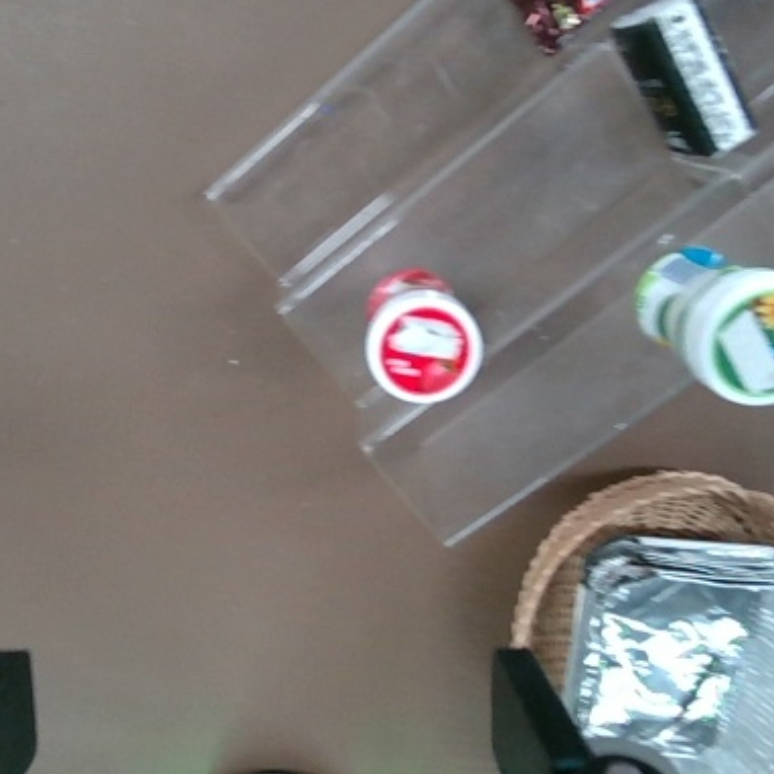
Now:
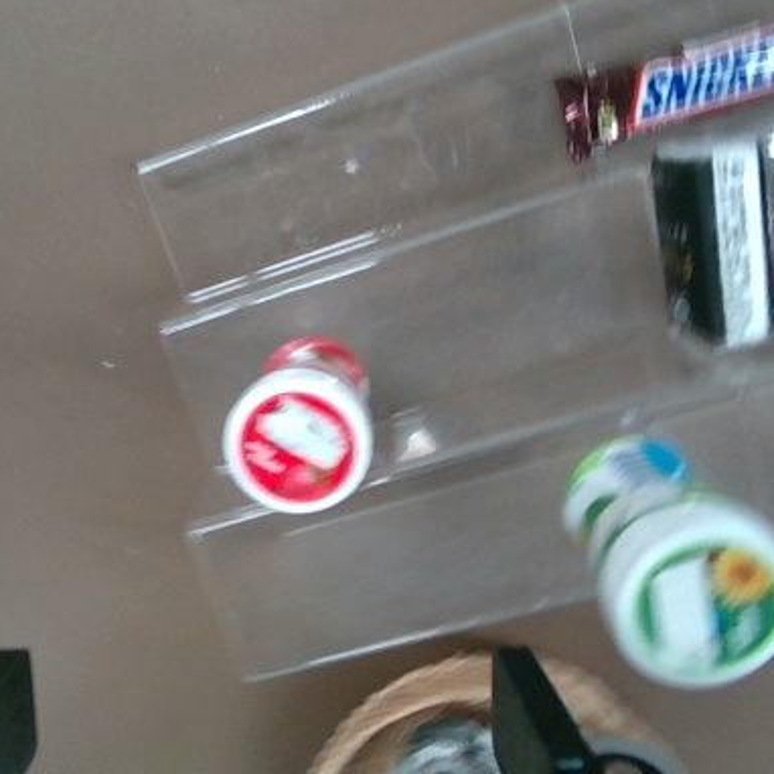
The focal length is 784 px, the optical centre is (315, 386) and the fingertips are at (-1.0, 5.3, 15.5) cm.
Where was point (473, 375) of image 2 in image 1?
[530, 255]
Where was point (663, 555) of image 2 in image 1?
[721, 317]
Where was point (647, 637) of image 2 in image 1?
[731, 378]
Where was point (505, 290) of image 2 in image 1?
[533, 179]
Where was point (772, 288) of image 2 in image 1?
[742, 95]
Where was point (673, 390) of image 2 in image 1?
[692, 202]
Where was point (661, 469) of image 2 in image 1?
[701, 261]
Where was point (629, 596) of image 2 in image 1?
[707, 356]
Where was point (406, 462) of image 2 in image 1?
[506, 336]
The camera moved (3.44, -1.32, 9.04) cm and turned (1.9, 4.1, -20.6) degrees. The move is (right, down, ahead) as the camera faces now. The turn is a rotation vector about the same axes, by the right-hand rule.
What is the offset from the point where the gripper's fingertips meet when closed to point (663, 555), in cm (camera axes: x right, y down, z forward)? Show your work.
Match in image 1: (721, 317)
Lens distortion: small
Corrected for the turn = (721, 317) rotated by (-1.9, -4.1, 20.6) degrees = (647, 477)
Parallax in y = 477 - 555 = -78 px
Pixels from centre = 477 - 386 = 91 px
Depth = (focal length × move down - pixels from centre × move ahead) / parallax = (784 × (-1.32) - 91 × 9.04) / (-78) = (-1034.88 - 822.64) / (-78) = -1857.52 / (-78) = 23.8 cm
Right of the camera = (x - centre x) × depth / focal length = (663 - 315) × 23.8 / 784 = 10.6 cm
Down from the camera = (y - centre y) × depth / focal length = (555 - 386) × 23.8 / 784 = 5.1 cm
Offset = (right, down, depth) - fingertips = (10.6, 5.1, 23.8) - (-1.0, 5.3, 15.5) = (11.6, -0.2, 8.3) cm
Between the fingers? no
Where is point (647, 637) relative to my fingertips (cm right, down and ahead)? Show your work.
Match in image 1: (731, 378)
Lens distortion: small
Corrected for the turn = (731, 378) rotated by (-1.9, -4.1, 20.6) degrees = (637, 536)
Parallax in y = 536 - 637 = -101 px
Pixels from centre = 536 - 386 = 150 px
Depth = (focal length × move down - pixels from centre × move ahead) / parallax = (784 × (-1.32) - 150 × 9.04) / (-101) = (-1034.88 - 1356) / (-101) = -2390.88 / (-101) = 23.7 cm
Right of the camera = (x - centre x) × depth / focal length = (647 - 315) × 23.7 / 784 = 10.0 cm
Down from the camera = (y - centre y) × depth / focal length = (637 - 386) × 23.7 / 784 = 7.6 cm
Offset = (right, down, depth) - fingertips = (10.0, 7.6, 23.7) - (-1.0, 5.3, 15.5) = (11.0, 2.3, 8.2) cm
Between the fingers? no
